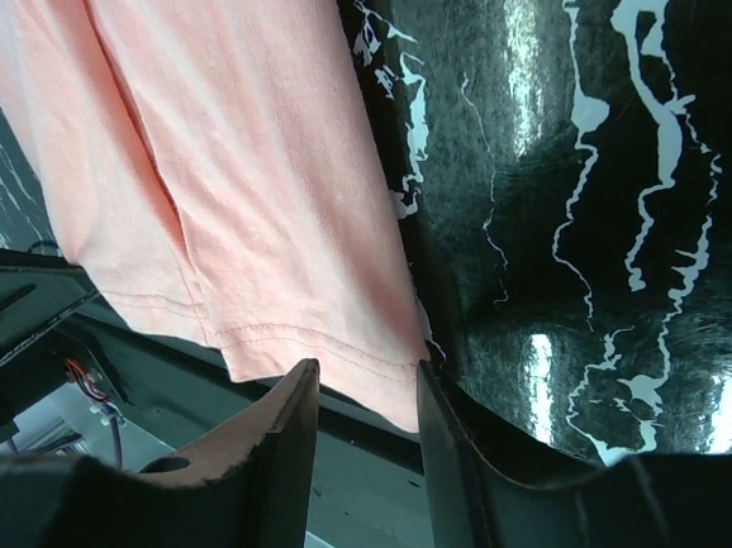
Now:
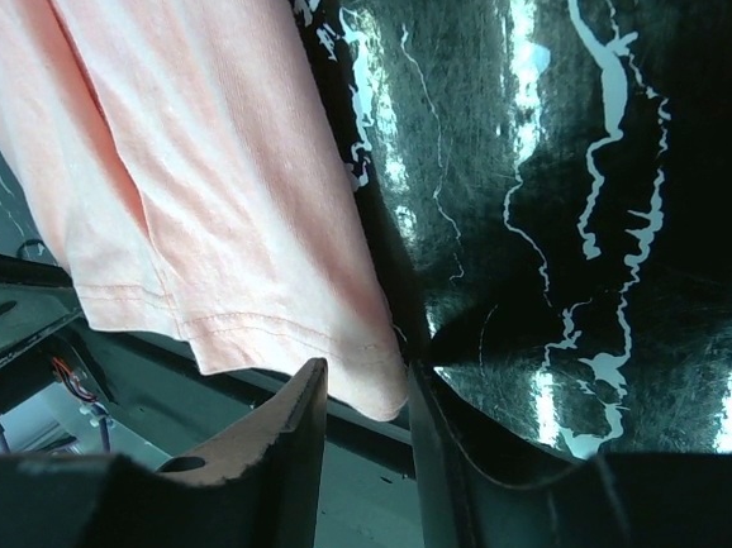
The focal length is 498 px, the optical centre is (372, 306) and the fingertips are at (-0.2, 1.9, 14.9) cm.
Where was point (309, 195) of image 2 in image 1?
[358, 224]
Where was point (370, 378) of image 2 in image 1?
[405, 393]
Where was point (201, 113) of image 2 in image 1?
[250, 140]
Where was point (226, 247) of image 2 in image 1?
[263, 262]
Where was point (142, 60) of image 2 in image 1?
[192, 87]
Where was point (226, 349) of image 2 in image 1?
[257, 358]
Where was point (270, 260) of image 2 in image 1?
[308, 276]
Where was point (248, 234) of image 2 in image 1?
[287, 252]
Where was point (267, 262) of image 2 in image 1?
[305, 279]
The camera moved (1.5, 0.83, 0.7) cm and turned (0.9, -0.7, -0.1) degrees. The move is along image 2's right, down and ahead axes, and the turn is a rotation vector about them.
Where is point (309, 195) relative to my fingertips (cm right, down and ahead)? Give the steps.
Same point in image 1: (358, 224)
Lens distortion: small
With the camera's turn undone = (358, 224) rotated by (-0.9, 0.7, 0.1) degrees = (364, 232)
Shift in x = 364 - 309 = 55 px
Pixels from centre = 364 - 372 = -8 px
Depth = (focal length * move right - pixels from centre * move ahead) / shift = (498 * 1.5 - (-8) * 0.7) / 55 = (747 - (-5.6)) / 55 = 752.6 / 55 = 13.7 cm
Right of the camera = (x - centre x) * depth / focal length = (309 - 372) * 13.7 / 498 = -1.7 cm
Down from the camera = (y - centre y) * depth / focal length = (195 - 306) * 13.7 / 498 = -3.1 cm
Offset = (right, down, depth) - fingertips = (-1.7, -3.1, 13.7) - (-0.2, 1.9, 14.9) = (-1.5, -5.0, -1.2) cm
Would the fingertips close on that exact spot? no
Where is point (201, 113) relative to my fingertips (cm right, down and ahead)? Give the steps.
Same point in image 1: (250, 140)
Lens distortion: small
With the camera's turn undone = (250, 140) rotated by (-0.9, 0.7, 0.1) degrees = (257, 149)
Shift in x = 257 - 201 = 56 px
Pixels from centre = 257 - 372 = -115 px
Depth = (focal length * move right - pixels from centre * move ahead) / shift = (498 * 1.5 - (-115) * 0.7) / 56 = (747 - (-80.5)) / 56 = 827.5 / 56 = 14.8 cm
Right of the camera = (x - centre x) * depth / focal length = (201 - 372) * 14.8 / 498 = -5.1 cm
Down from the camera = (y - centre y) * depth / focal length = (113 - 306) * 14.8 / 498 = -5.7 cm
Offset = (right, down, depth) - fingertips = (-5.1, -5.7, 14.8) - (-0.2, 1.9, 14.9) = (-4.9, -7.6, -0.1) cm
Would the fingertips close on that exact spot? no
